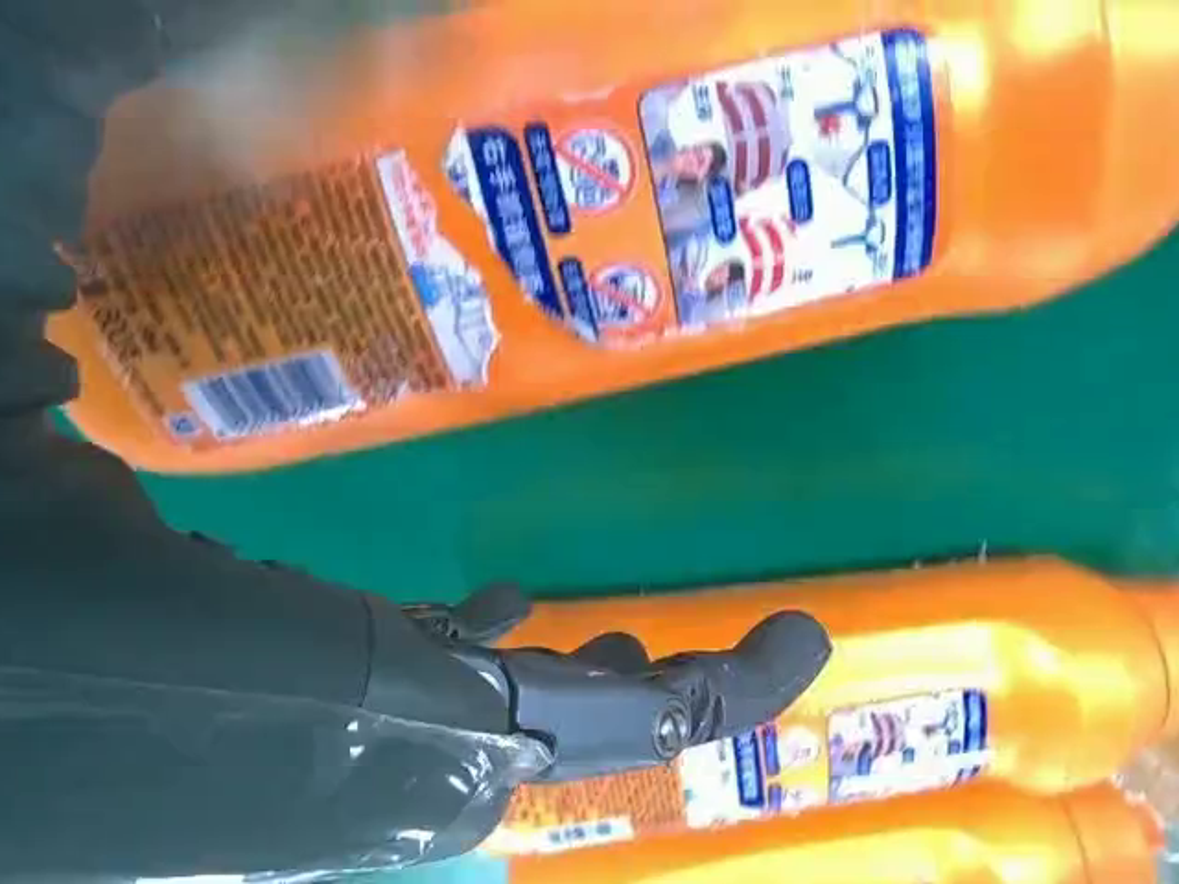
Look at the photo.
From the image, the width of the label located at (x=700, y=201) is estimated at 1.8 inches.
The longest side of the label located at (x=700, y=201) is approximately 3.1 inches.
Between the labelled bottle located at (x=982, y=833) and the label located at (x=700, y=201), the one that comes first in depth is the label.
